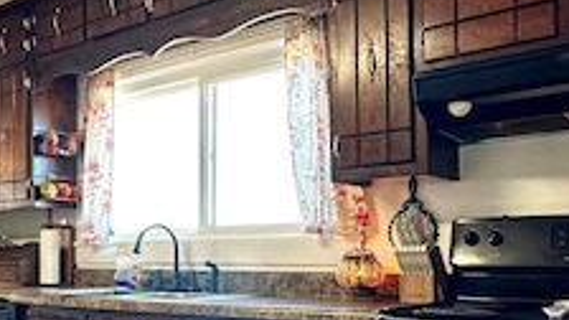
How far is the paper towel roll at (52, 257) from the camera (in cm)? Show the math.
Opposite edges: (56, 226), (48, 287)
Real span: about 34.9 cm
Span in the image = sqrt((56 - 48)^2 + (287 - 226)^2) = 62 px
Focal length: about 670 px
Depth = focal length * real span / span in the image = 670 * 34.9 / 62 = 377.1 cm
